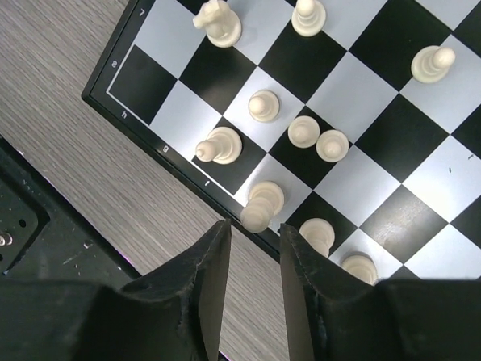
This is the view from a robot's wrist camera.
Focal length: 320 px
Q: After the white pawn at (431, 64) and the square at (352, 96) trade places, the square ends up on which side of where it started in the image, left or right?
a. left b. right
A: b
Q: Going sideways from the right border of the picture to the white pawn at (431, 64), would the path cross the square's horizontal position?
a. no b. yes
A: a
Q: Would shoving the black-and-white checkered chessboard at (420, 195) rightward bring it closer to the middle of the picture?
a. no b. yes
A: a
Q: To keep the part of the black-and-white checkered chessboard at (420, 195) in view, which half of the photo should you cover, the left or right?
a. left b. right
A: a
